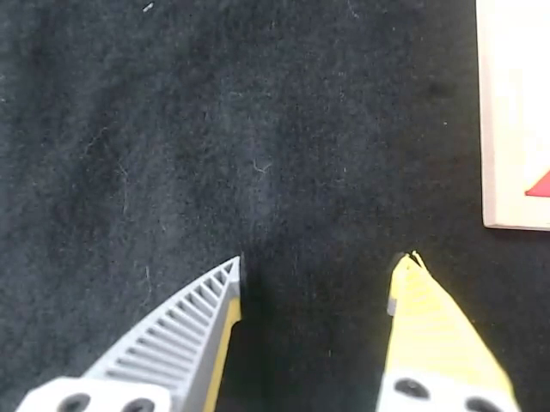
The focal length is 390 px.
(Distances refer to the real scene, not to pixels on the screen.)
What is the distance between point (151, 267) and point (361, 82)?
0.100 m

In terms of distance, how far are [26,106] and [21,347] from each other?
3.41 inches

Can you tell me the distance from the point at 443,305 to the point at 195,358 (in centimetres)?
6.9

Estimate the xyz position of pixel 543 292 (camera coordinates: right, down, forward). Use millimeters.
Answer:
(94, 31, 132)

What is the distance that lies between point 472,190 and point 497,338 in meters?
0.050

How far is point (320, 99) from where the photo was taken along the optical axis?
0.466ft

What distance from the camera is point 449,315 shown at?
0.103 metres

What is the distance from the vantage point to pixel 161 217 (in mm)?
139

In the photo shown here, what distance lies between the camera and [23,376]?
5.31 inches

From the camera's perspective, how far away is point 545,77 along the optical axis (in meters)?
0.137

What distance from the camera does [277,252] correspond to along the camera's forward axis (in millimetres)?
136

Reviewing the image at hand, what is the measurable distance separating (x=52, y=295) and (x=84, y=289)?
1.1 cm

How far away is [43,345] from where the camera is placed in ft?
0.445

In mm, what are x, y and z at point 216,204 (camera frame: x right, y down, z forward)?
(-17, 1, 139)

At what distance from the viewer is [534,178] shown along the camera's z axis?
0.432 ft

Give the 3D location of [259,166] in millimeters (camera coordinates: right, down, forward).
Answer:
(-2, -13, 140)

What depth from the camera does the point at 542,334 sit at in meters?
0.130
